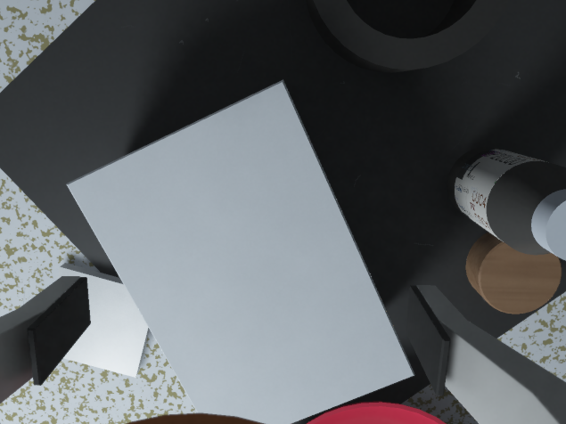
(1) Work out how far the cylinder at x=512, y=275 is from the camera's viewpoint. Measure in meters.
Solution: Roughly 0.306 meters.
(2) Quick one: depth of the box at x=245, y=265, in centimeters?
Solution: Roughly 24.5 centimeters.
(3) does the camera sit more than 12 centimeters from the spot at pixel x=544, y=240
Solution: Yes.
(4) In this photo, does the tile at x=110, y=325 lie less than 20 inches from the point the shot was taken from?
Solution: Yes.
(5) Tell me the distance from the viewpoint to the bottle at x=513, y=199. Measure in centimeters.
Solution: Roughly 23.4 centimeters.
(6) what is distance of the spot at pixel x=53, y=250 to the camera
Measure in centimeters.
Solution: Roughly 33.3 centimeters.
